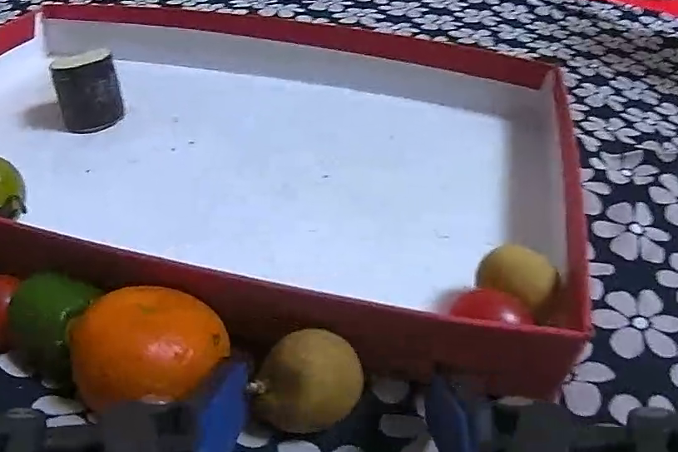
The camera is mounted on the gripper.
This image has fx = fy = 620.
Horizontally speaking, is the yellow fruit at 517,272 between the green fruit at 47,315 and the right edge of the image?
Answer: yes
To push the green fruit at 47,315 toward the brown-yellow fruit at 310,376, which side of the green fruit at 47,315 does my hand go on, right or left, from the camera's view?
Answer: left
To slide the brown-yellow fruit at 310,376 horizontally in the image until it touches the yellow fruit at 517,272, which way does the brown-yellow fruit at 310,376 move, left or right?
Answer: right
